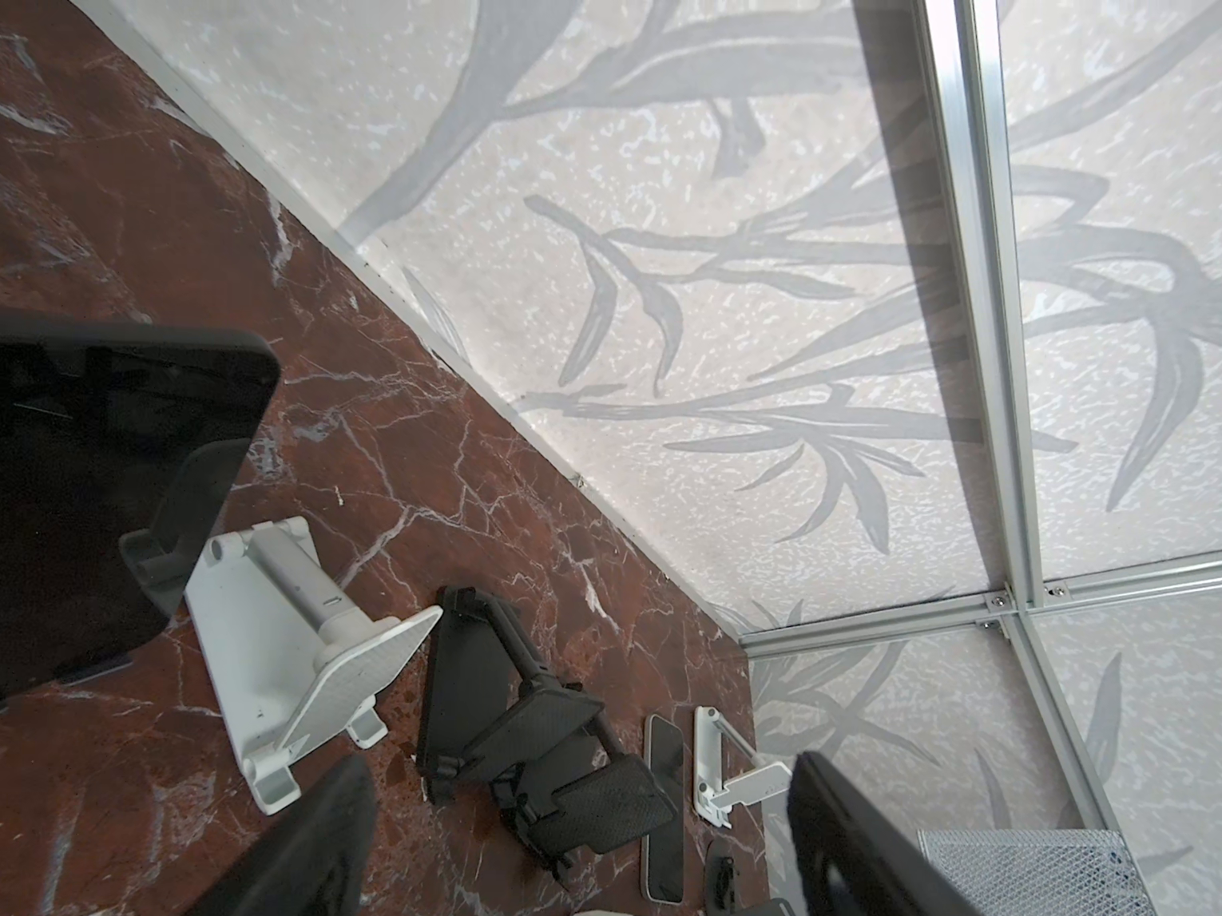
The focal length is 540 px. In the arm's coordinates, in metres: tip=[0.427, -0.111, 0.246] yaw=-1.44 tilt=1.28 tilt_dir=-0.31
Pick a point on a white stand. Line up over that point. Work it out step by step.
White stand: pixel (331, 673)
Spot straight below the gripper: (71, 828)
Error right in the image ≈ 0.034 m
Error up in the image ≈ 0.046 m
Image right, in the arm's axes = (cos(yaw), sin(yaw)) = (cos(-1.44), sin(-1.44)) = (0.130, -0.991)
Image up, in the arm's axes = (-sin(yaw), cos(yaw)) = (0.991, 0.130)
Move = error right · image right + error up · image up = 0.034 · (0.130, -0.991) + 0.046 · (0.991, 0.130) = (0.050, -0.028) m
New position = tip + move = (0.427, -0.111) + (0.050, -0.028) = (0.477, -0.139) m
Distance to move = √(0.050² + (-0.028)²) = 0.057 m
Lined up to begin with (within 0.02 m)? 0.057 ≥ 0.02, so no
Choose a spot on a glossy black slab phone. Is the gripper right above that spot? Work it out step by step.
Glossy black slab phone: pixel (70, 434)
Spot straight below the gripper: (71, 828)
Error right in the image ≈ -0.073 m
Error up in the image ≈ 0.068 m
Image right, in the arm's axes = (cos(yaw), sin(yaw)) = (cos(-1.44), sin(-1.44)) = (0.130, -0.991)
Image up, in the arm's axes = (-sin(yaw), cos(yaw)) = (0.991, 0.130)
Move = error right · image right + error up · image up = -0.073 · (0.130, -0.991) + 0.068 · (0.991, 0.130) = (0.058, 0.081) m
New position = tip + move = (0.427, -0.111) + (0.058, 0.081) = (0.485, -0.030) m
Distance to move = √(0.058² + 0.081²) = 0.100 m
Lined up (within 0.02 m)? 0.100 ≥ 0.02, so no
